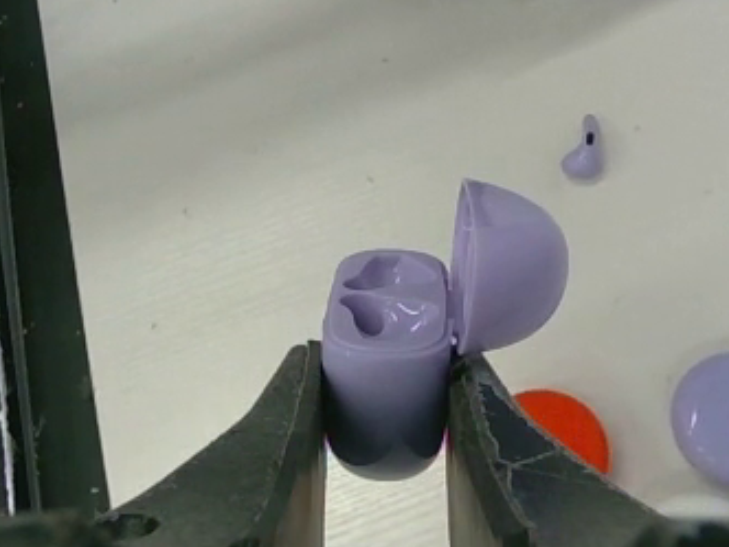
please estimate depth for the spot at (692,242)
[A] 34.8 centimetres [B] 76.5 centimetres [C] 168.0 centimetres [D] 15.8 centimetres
A
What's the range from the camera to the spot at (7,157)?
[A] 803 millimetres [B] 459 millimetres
B
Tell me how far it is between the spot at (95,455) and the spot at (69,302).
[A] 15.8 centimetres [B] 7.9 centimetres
B
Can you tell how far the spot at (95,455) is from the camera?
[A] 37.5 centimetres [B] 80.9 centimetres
A
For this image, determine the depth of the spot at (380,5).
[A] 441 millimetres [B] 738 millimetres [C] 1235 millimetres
A
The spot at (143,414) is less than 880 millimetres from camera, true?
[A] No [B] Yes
B
